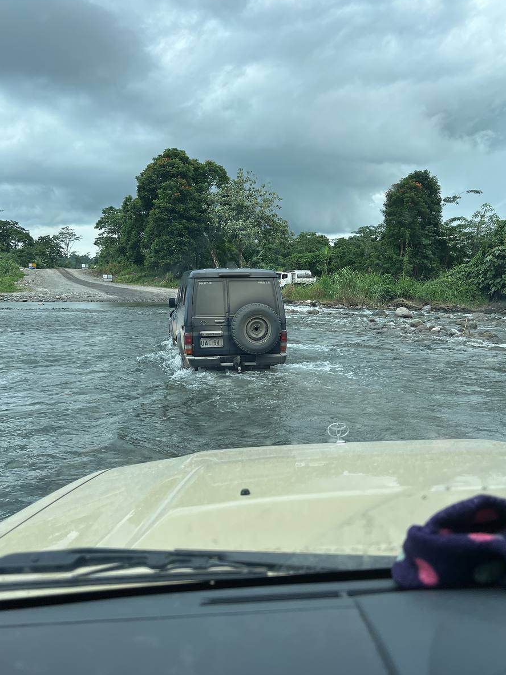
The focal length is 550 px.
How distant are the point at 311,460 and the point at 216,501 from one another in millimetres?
919

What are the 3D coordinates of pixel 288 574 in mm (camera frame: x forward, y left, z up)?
(1682, -110, -725)

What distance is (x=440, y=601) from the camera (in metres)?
1.53

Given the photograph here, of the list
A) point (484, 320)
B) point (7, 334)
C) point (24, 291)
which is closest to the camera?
point (7, 334)

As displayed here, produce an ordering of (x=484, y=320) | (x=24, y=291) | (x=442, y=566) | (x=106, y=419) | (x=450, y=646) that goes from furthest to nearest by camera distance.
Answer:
(x=24, y=291) > (x=484, y=320) > (x=106, y=419) > (x=442, y=566) > (x=450, y=646)

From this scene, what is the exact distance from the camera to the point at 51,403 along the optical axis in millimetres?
8365

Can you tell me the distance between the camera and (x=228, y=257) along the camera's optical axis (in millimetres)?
56262

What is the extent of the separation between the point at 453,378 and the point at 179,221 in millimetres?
41752

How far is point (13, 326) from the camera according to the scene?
21.3 meters

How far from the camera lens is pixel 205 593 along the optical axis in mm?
1628

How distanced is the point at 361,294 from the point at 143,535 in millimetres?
30531

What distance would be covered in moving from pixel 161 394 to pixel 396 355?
704 centimetres

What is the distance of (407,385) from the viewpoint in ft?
32.4

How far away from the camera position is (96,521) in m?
2.36

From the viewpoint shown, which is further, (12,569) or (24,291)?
(24,291)

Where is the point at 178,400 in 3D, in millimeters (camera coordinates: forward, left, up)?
(8648, 1161, -982)

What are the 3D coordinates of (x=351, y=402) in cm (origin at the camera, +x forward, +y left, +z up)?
(857, -152, -101)

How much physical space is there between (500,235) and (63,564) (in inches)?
1327

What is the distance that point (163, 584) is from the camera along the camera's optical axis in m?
1.65

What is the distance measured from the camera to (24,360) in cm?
1273

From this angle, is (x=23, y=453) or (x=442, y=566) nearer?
(x=442, y=566)

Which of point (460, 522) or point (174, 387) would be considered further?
point (174, 387)

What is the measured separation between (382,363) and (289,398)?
438cm
